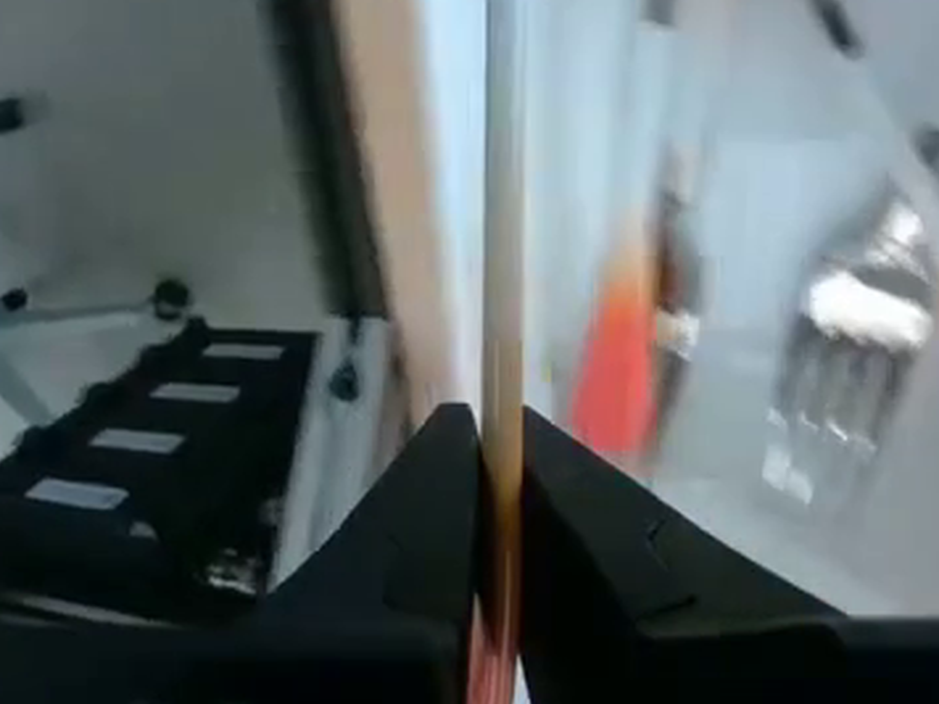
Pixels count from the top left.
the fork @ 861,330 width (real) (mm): 24
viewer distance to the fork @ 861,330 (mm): 172
